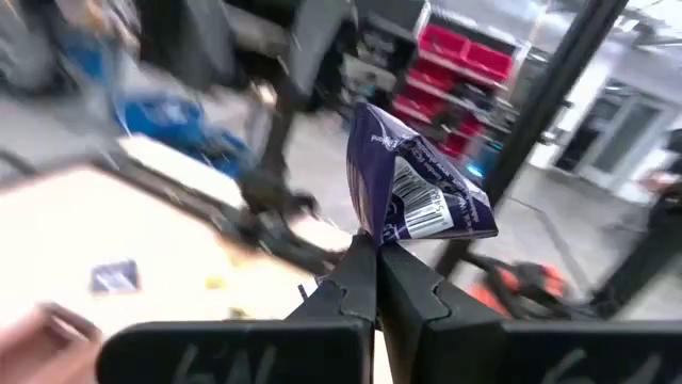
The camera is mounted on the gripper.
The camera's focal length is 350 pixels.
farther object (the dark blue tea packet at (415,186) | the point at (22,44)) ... the point at (22,44)
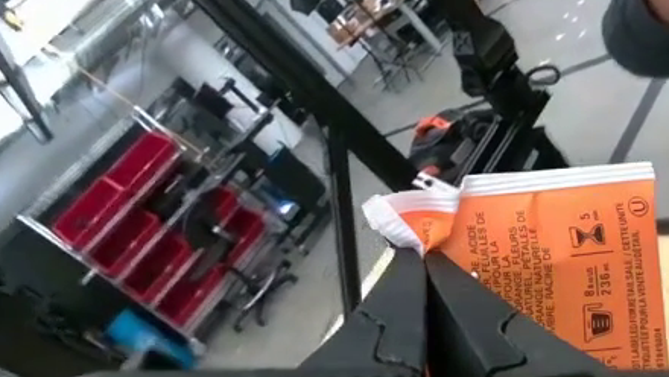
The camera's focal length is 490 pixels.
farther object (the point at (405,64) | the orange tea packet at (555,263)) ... the point at (405,64)
